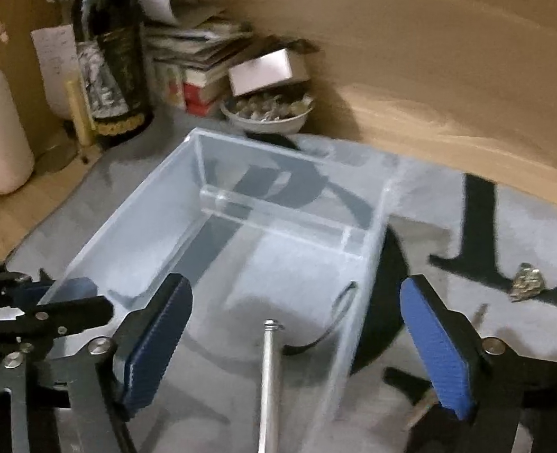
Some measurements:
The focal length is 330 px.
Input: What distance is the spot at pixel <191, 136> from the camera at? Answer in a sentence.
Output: The distance from the camera to the spot at pixel <191, 136> is 24.8cm.
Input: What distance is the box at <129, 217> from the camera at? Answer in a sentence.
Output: The distance from the camera to the box at <129, 217> is 20.1cm.
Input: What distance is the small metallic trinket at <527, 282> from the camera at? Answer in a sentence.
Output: The distance from the camera to the small metallic trinket at <527, 282> is 21.7cm.
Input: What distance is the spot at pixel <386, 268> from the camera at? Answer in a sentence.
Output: The distance from the camera to the spot at pixel <386, 268> is 25.6cm.
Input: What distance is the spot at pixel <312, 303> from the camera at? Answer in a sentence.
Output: The distance from the camera to the spot at pixel <312, 303> is 23.5cm.
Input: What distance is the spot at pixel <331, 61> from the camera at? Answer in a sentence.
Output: The distance from the camera to the spot at pixel <331, 61> is 35.5cm.
